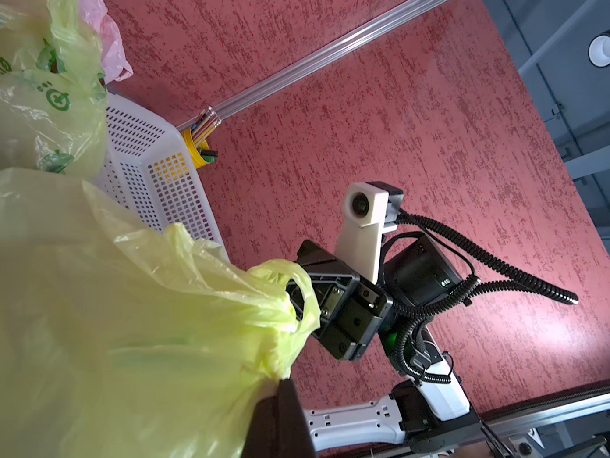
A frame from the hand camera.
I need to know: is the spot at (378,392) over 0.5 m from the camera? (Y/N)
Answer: Y
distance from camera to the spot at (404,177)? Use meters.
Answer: Close to 0.853 m.
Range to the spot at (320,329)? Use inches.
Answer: The camera is 10.4 in from the spot at (320,329).
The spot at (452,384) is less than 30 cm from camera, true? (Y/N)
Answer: N
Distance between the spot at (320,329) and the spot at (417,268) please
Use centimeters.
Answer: They're about 12.5 cm apart.
